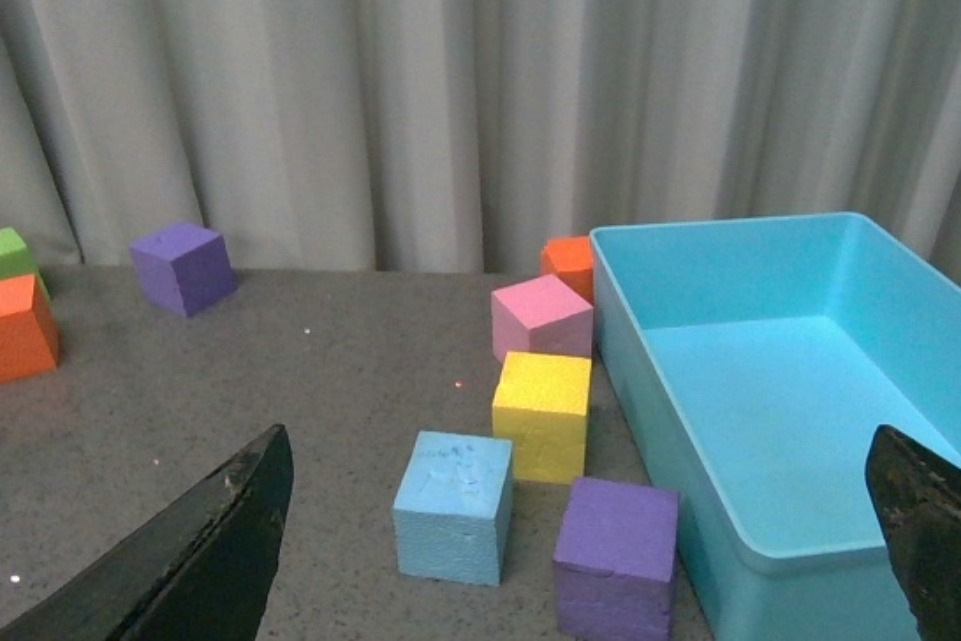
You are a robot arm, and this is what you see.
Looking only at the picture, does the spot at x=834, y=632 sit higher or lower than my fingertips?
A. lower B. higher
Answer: A. lower
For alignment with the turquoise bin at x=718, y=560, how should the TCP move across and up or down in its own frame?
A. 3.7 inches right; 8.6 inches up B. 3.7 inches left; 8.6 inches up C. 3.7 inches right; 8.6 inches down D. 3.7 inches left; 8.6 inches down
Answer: C. 3.7 inches right; 8.6 inches down
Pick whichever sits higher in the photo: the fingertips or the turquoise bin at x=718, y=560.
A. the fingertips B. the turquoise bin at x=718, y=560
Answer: A. the fingertips
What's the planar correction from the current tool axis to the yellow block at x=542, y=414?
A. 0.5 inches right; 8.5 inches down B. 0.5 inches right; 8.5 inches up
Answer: A. 0.5 inches right; 8.5 inches down
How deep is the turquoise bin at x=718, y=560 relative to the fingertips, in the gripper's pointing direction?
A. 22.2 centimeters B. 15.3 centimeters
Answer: B. 15.3 centimeters
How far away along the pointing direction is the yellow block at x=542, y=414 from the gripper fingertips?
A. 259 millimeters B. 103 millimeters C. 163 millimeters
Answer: A. 259 millimeters
